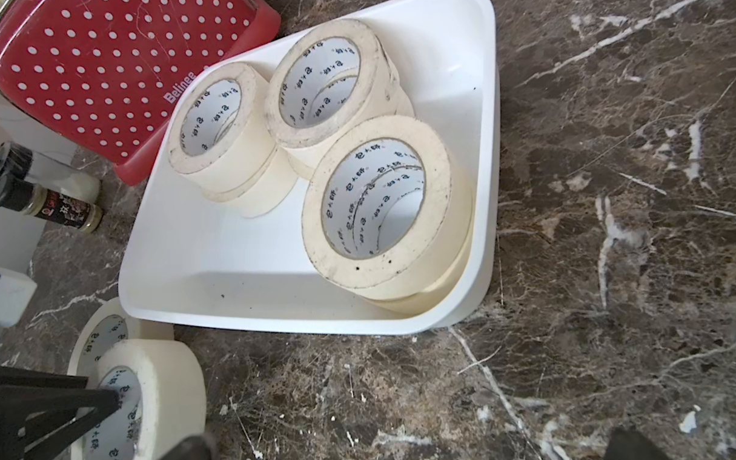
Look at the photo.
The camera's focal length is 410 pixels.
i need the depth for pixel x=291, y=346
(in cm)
Pixel x=291, y=346 sits about 36.2 cm away.

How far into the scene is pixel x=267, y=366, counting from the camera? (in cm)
I'd estimate 36.9 cm.

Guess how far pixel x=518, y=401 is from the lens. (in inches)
Maybe 9.9 in.

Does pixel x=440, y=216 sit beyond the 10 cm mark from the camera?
yes

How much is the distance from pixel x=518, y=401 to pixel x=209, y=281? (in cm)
About 32.8 cm apart.

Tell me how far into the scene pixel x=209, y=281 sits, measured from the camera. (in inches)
The depth is 17.6 in.

